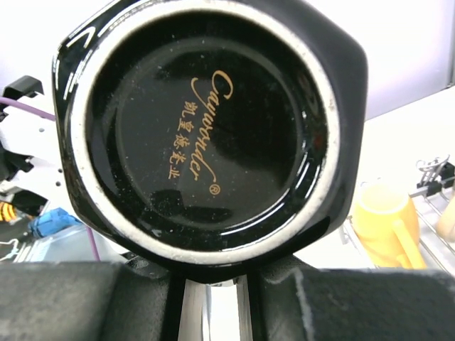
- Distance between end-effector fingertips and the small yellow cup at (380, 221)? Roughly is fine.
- Around 10 inches
